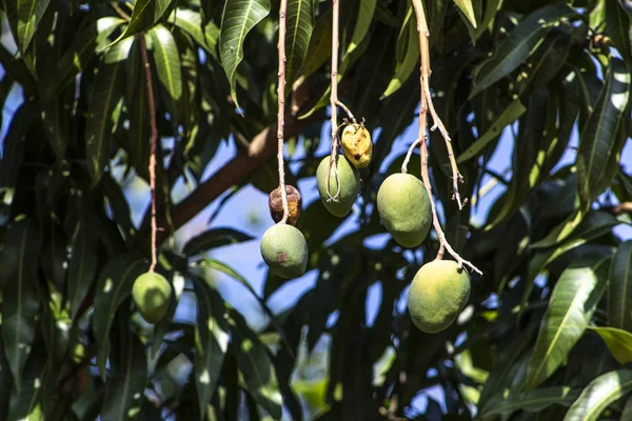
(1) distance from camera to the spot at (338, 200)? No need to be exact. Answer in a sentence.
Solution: Seen from the camera, the spot at (338, 200) lies at a depth of 1.3 m.
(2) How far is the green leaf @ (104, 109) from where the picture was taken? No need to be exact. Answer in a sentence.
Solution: The camera sees the green leaf @ (104, 109) at a depth of 1.9 m.
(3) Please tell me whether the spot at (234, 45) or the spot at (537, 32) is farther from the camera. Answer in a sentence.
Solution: Of the spot at (234, 45) and the spot at (537, 32), the one with the larger depth is the spot at (537, 32).
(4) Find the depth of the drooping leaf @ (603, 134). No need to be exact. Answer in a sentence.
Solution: The camera is separated from the drooping leaf @ (603, 134) by 1.8 m.
